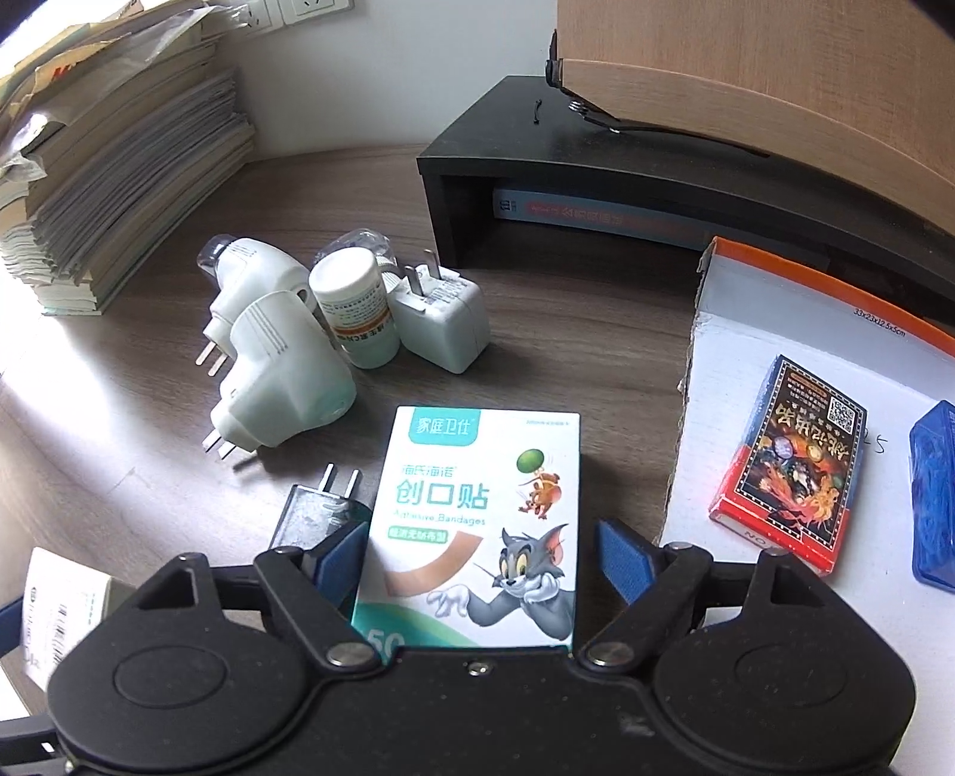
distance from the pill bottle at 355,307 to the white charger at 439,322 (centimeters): 3.8
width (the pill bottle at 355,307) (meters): 0.030
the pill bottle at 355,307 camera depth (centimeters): 18.6
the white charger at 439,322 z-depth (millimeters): 184
